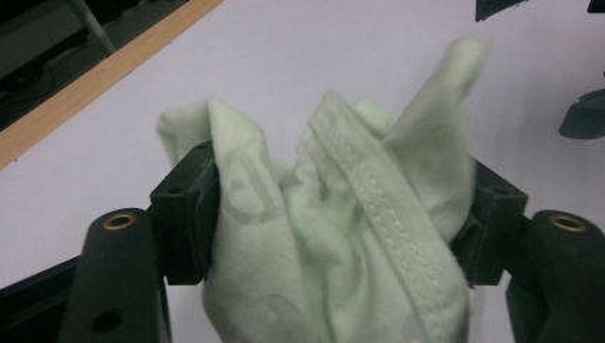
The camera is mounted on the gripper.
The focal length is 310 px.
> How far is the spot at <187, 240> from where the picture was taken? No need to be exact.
8 cm.
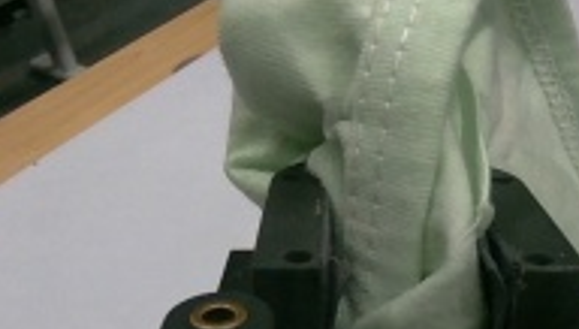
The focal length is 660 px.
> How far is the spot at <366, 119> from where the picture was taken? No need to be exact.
9 cm.
